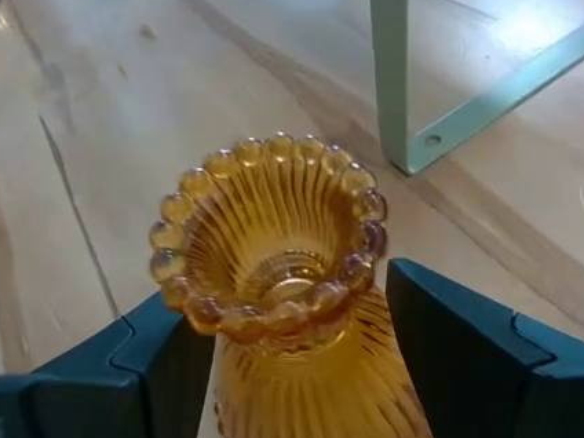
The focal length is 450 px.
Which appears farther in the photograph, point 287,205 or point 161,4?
point 161,4

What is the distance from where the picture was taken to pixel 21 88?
27.8 cm

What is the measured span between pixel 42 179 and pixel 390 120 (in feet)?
0.575

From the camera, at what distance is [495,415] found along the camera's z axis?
7.0 centimetres

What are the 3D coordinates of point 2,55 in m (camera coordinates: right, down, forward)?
(-0.211, -0.119, 0.310)

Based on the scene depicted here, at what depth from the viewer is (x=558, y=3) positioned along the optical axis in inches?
9.26

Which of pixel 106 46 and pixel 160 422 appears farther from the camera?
pixel 106 46

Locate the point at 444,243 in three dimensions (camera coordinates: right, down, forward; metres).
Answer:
(0.055, 0.009, 0.165)

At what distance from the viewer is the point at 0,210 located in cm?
21.5

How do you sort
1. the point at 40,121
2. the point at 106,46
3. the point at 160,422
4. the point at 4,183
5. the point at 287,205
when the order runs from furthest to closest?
the point at 106,46, the point at 40,121, the point at 4,183, the point at 287,205, the point at 160,422

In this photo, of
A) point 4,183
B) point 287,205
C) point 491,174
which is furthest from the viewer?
point 4,183

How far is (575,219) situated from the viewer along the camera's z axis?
0.162 metres

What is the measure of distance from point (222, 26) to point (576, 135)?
205 millimetres

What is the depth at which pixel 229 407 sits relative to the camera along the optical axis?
0.133 m

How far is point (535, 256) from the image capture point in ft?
0.514

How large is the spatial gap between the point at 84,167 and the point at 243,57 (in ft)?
0.354

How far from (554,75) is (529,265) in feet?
0.337

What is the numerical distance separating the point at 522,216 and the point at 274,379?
0.108 metres

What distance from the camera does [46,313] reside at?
17.5 cm

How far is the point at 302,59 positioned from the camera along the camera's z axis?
0.245 meters

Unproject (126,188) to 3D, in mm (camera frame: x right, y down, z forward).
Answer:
(-79, -15, 210)

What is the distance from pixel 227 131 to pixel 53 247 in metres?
0.097
